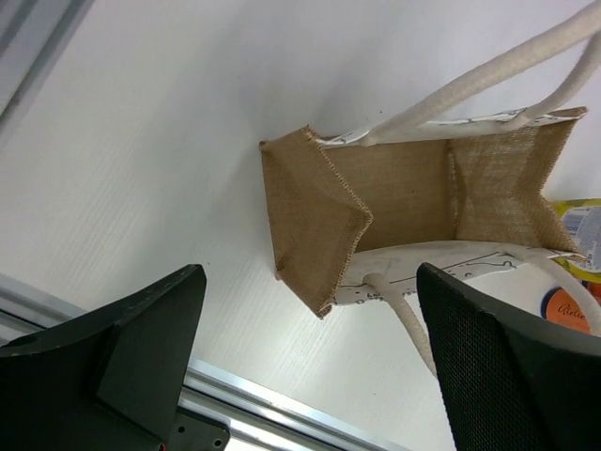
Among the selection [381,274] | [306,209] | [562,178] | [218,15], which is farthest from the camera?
[562,178]

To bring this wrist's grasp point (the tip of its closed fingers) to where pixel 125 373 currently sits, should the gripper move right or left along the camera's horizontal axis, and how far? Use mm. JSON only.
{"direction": "left", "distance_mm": 45}

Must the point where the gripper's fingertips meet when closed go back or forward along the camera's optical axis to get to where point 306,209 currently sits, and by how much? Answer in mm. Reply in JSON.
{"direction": "forward", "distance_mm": 166}

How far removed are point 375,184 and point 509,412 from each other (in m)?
0.327

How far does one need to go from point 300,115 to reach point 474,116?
208 mm

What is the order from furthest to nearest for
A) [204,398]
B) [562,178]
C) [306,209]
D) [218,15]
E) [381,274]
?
1. [562,178]
2. [204,398]
3. [218,15]
4. [306,209]
5. [381,274]

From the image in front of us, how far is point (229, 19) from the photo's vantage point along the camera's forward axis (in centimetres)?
34.7

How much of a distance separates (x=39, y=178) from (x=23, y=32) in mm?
130

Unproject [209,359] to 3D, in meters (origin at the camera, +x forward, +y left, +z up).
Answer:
(0.372, 0.097, -0.136)

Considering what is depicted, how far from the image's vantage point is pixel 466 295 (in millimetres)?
106

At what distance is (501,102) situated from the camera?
430 millimetres

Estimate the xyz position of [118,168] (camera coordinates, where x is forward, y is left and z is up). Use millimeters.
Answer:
(335, 171, 53)

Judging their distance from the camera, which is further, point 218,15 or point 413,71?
point 413,71

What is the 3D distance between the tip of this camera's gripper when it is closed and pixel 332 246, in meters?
0.117

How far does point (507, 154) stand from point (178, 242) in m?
0.312

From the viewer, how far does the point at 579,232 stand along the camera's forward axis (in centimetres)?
39.6

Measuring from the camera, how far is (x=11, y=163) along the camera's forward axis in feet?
1.031

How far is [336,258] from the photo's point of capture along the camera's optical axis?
24.7 centimetres

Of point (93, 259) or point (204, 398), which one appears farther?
point (204, 398)

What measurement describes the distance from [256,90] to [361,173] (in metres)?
0.135

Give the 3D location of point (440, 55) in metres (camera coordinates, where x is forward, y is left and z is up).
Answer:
(0.405, -0.151, 0.189)

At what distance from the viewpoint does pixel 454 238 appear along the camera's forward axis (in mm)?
418

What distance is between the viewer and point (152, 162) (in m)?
0.342

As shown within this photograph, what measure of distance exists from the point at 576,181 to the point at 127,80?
1.755 feet

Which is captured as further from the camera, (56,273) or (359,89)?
(359,89)

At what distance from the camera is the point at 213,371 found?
0.374 m

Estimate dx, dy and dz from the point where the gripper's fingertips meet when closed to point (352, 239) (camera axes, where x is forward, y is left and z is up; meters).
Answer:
(0.090, -0.030, 0.011)
